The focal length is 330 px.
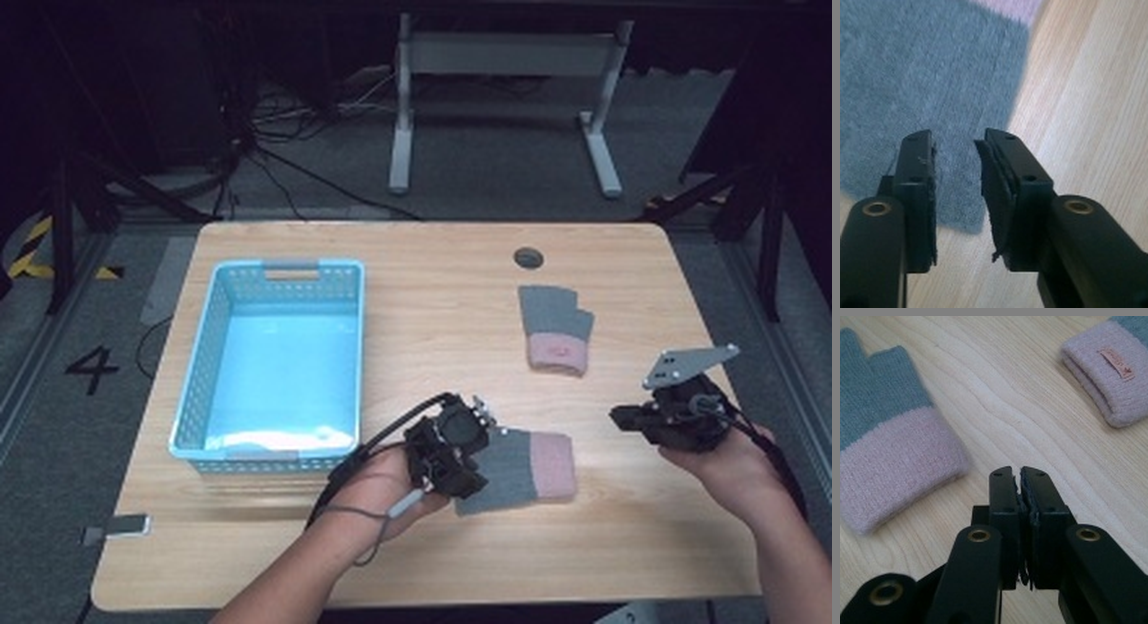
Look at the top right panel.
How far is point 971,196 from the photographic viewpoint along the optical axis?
0.474 feet

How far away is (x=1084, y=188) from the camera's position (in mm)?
167

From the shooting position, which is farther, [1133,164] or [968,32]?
[1133,164]

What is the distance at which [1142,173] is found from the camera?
0.583 ft

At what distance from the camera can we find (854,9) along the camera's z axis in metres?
0.14

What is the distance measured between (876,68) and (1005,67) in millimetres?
58

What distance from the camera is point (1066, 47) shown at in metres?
0.17

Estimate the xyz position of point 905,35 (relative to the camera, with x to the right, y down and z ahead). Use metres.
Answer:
(-0.038, -0.051, 0.137)

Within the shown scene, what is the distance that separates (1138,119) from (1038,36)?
66mm

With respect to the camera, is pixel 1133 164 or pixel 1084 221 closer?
pixel 1084 221

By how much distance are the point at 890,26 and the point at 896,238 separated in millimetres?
105

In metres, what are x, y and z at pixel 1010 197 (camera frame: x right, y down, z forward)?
(0.004, 0.011, 0.083)

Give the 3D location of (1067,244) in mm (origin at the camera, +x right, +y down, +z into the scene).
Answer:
(14, 18, 69)

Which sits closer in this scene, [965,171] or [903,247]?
[903,247]

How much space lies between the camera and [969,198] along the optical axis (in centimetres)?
14.4

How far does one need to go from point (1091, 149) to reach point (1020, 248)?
0.10m

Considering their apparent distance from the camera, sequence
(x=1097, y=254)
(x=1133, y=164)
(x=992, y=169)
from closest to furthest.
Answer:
1. (x=1097, y=254)
2. (x=992, y=169)
3. (x=1133, y=164)

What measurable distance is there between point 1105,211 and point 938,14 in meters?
0.11

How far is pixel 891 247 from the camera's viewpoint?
61 mm

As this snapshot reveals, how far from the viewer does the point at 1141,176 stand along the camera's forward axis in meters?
0.18

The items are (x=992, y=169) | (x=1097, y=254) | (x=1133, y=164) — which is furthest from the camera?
(x=1133, y=164)

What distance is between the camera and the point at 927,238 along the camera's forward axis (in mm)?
83

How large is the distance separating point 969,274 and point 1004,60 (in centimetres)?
9.8
